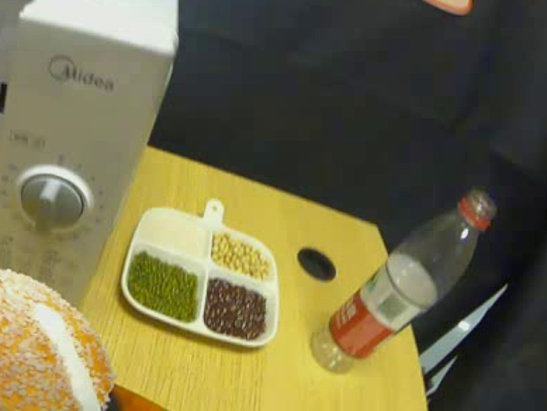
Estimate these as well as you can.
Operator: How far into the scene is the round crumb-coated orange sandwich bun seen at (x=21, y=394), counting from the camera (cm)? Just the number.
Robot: 9.8
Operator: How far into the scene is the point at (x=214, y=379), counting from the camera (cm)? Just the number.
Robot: 35.8
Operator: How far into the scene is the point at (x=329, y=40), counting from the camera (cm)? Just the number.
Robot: 62.4
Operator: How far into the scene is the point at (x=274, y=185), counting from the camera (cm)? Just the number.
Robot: 74.0
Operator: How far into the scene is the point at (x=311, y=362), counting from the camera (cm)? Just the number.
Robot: 43.2
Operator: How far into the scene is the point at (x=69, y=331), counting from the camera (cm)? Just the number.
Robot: 11.7
